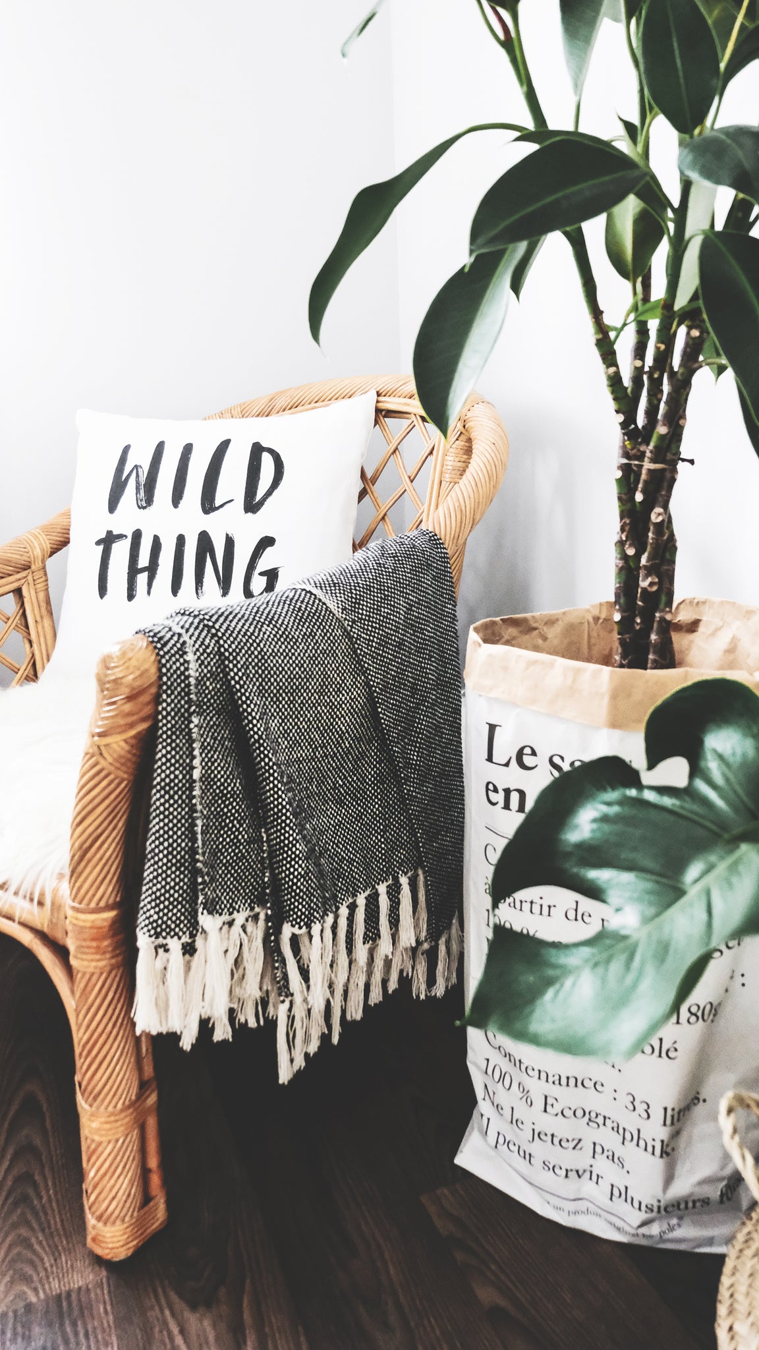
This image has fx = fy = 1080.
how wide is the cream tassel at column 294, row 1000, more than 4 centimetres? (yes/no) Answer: No
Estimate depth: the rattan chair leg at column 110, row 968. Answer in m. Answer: 0.958 metres
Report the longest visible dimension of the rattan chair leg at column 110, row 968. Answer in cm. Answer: 53.5 centimetres
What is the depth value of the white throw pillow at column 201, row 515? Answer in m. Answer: 1.451 metres
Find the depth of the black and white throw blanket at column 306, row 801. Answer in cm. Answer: 99.5 centimetres
